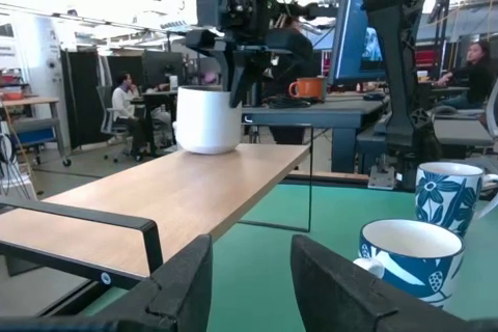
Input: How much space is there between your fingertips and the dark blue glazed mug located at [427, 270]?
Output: 227 mm
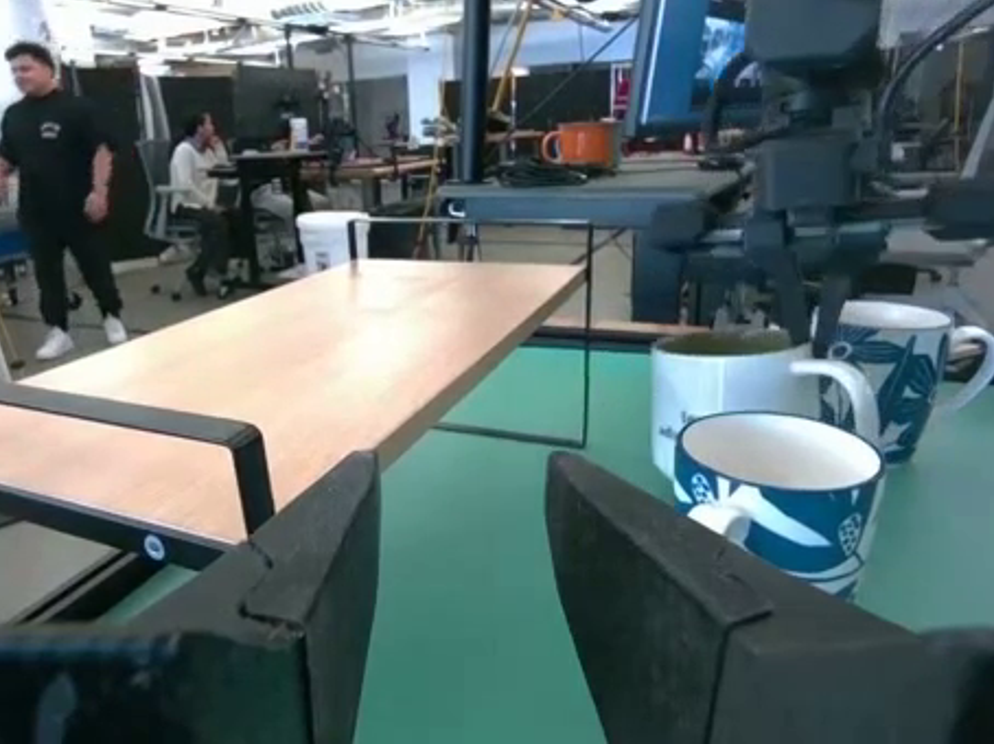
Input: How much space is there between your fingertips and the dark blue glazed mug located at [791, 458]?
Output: 260 mm
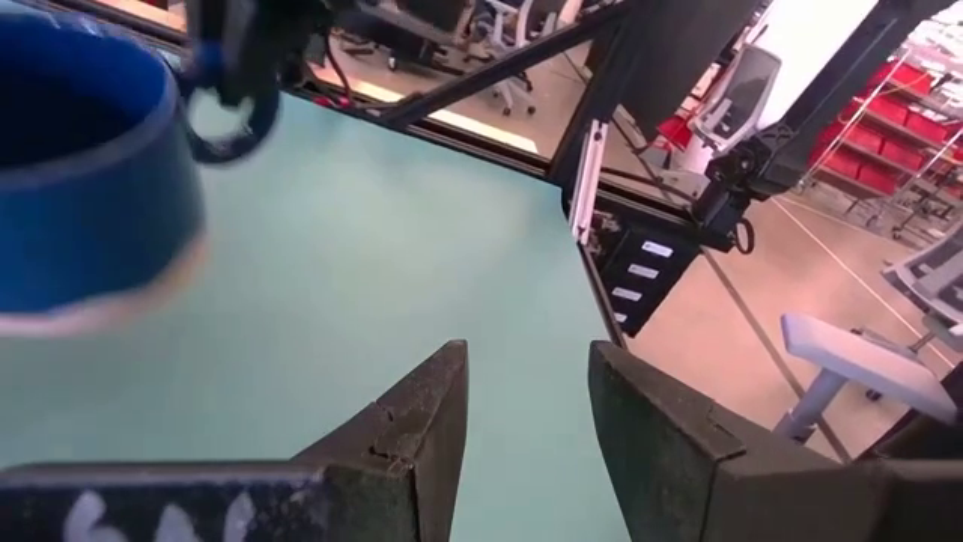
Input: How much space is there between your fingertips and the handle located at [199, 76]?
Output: 204 mm
